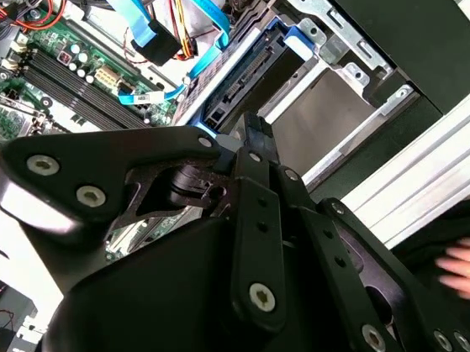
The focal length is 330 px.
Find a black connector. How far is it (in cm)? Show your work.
Location: (165, 44)
Edge pixels: (143, 57), (169, 31)
Size in the image = sqrt((169 - 143)**2 + (57 - 31)**2) = 37 px
Actual size ~ 1.5 cm
Distance from the camera = focal length * actual size / size in the image = 330 * 1.5 / 37 = 13.4 cm
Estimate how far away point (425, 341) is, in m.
0.079
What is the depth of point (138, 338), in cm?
5.5
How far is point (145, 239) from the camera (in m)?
0.431
